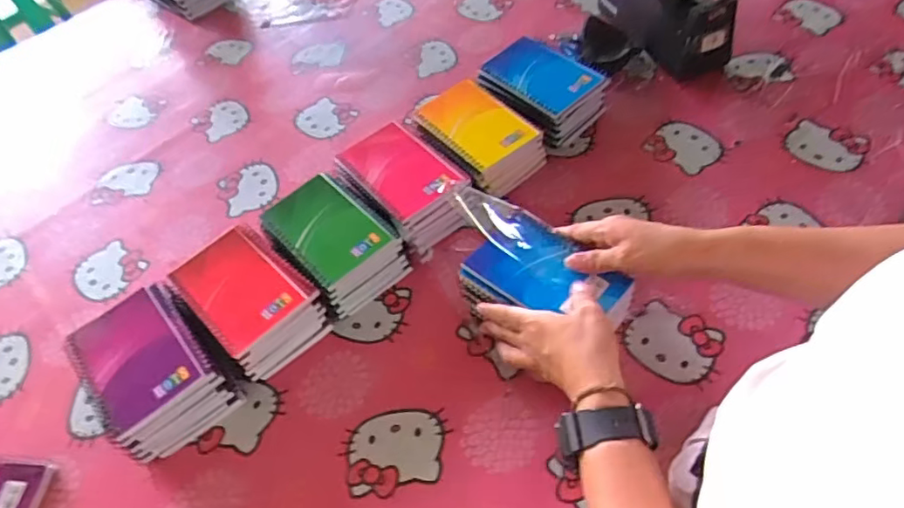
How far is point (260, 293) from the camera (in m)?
0.54
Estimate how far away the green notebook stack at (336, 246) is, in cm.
59.6
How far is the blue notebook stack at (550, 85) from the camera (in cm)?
70.4
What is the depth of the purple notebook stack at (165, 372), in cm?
53.1
